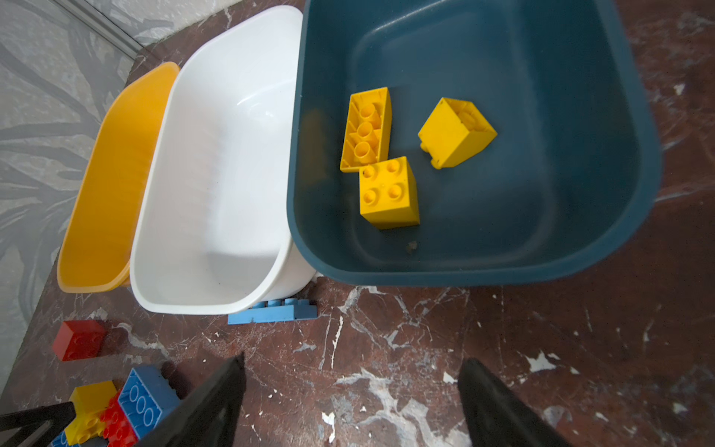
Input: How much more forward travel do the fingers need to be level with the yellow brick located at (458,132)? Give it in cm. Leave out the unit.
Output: 10
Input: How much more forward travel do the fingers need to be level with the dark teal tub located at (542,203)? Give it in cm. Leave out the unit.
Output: 8
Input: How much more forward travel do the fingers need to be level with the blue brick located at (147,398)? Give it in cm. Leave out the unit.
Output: 8
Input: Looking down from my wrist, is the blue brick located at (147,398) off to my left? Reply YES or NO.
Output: YES.
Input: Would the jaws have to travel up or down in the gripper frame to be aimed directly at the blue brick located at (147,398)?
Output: down
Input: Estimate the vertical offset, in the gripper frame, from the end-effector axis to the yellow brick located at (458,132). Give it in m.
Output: 0.06 up
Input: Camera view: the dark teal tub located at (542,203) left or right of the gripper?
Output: right
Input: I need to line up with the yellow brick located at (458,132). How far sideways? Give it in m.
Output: 0.07 right
